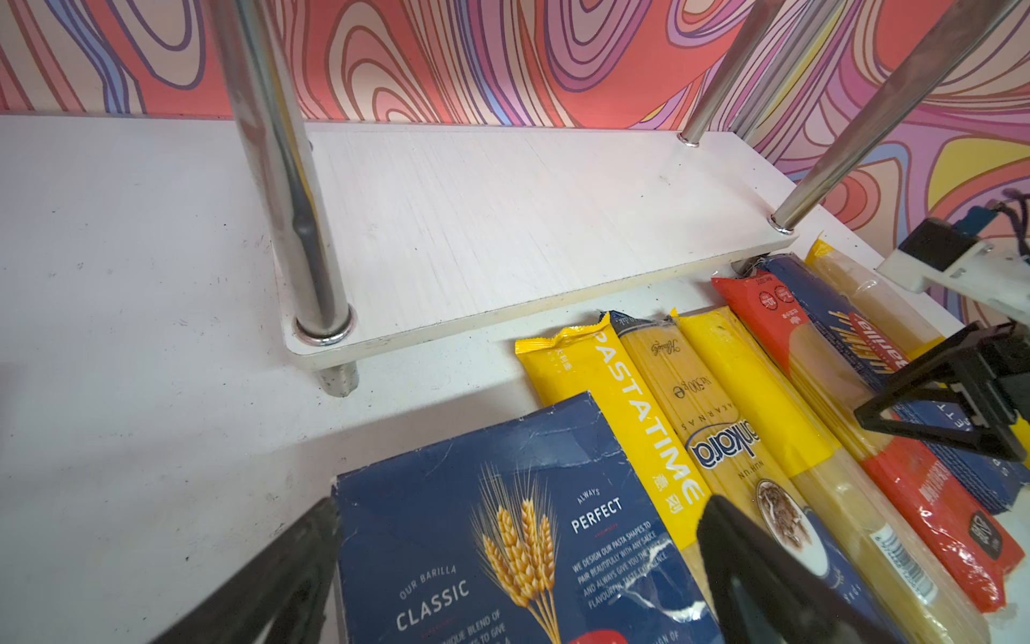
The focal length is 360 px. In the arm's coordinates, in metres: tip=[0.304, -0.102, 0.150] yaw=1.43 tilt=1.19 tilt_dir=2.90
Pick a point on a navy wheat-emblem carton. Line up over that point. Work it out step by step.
Navy wheat-emblem carton: pixel (506, 538)
Where the gripper would land: (474, 570)
Offset right in the image ≈ 0.014 m
Offset up in the image ≈ 0.011 m
Image right, in the arm's axes = (cos(yaw), sin(yaw)) = (cos(1.43), sin(1.43)) = (0.140, 0.990)
Image up, in the arm's axes = (-sin(yaw), cos(yaw)) = (-0.990, 0.140)
Move = offset right × image right + offset up × image up = 0.014 × (0.140, 0.990) + 0.011 × (-0.990, 0.140) = (-0.009, 0.015) m
Goal = tip + move = (0.304, -0.102) + (-0.009, 0.015) = (0.295, -0.087) m
Length of the move = √((-0.009)² + 0.015²) = 0.017 m
Lined up already (within 0.02 m)? 0.017 < 0.02, so yes
